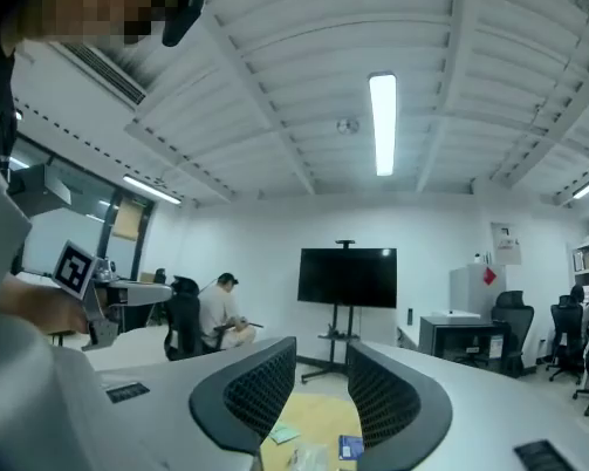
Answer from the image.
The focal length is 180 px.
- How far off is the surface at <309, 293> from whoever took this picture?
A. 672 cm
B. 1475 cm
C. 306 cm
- C
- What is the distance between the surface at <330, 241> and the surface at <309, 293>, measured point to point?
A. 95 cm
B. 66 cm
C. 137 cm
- C
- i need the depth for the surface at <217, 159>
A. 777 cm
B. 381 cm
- B
